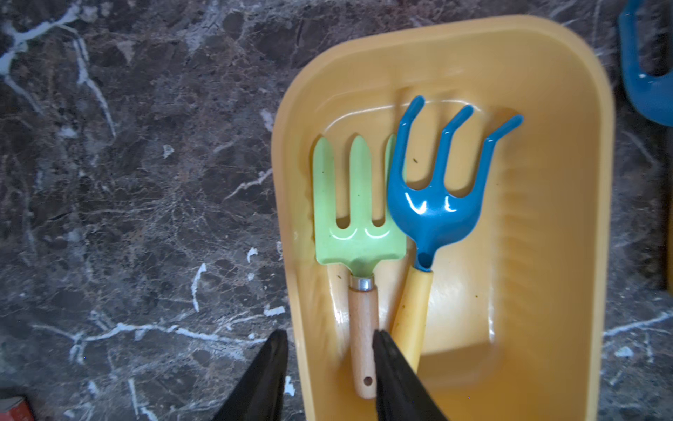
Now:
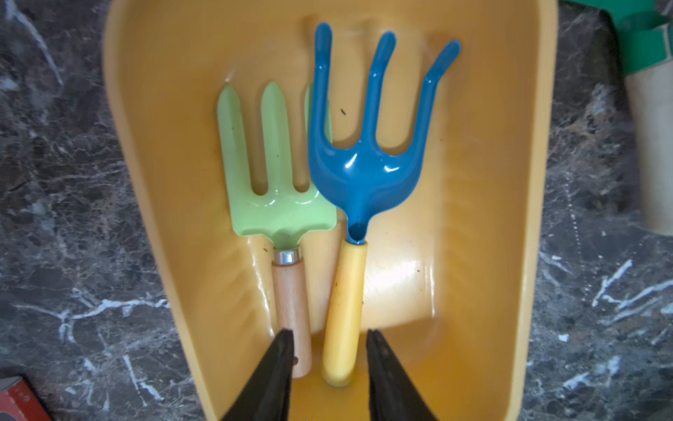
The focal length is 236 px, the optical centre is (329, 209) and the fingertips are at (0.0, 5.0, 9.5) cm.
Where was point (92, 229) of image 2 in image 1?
[119, 257]
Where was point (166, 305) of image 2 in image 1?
[178, 331]
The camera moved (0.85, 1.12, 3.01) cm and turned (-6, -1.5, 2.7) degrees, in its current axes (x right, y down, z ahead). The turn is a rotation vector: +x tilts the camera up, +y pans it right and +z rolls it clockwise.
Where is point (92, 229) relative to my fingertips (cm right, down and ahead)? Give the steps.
In image 1: (119, 257)
Lens distortion: small
With the camera's turn undone = (119, 257) rotated by (6, 1.5, -2.7) degrees = (135, 240)
Shift in x = 135 − 92 = 43 px
Pixels from centre = 135 − 329 = -194 px
Depth = (focal length × move right − pixels from centre × move ahead) ÷ shift = (236 × 0.85 − (-194) × 3.01) ÷ 43 = (200.6 − (-583.94)) ÷ 43 = 784.54 ÷ 43 = 18.2 cm
Right of the camera ≈ -18.3 cm
Down from the camera ≈ 1.4 cm
Offset = (right, down, depth) − fingertips = (-18.3, 1.4, 18.2) − (0.0, 5.0, 9.5) = (-18.3, -3.6, 8.7) cm
Is that point where the fingertips would close? no
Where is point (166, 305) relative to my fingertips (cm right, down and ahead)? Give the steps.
In image 1: (178, 331)
Lens distortion: small
With the camera's turn undone = (178, 331) rotated by (6, 1.5, -2.7) degrees = (198, 306)
Shift in x = 198 − 166 = 32 px
Pixels from centre = 198 − 329 = -131 px
Depth = (focal length × move right − pixels from centre × move ahead) ÷ shift = (236 × 0.85 − (-131) × 3.01) ÷ 32 = (200.6 − (-394.31)) ÷ 32 = 594.91 ÷ 32 = 18.6 cm
Right of the camera ≈ -12.8 cm
Down from the camera ≈ 7.1 cm
Offset = (right, down, depth) − fingertips = (-12.8, 7.1, 18.6) − (0.0, 5.0, 9.5) = (-12.8, 2.1, 9.1) cm
Is that point where the fingertips would close? no
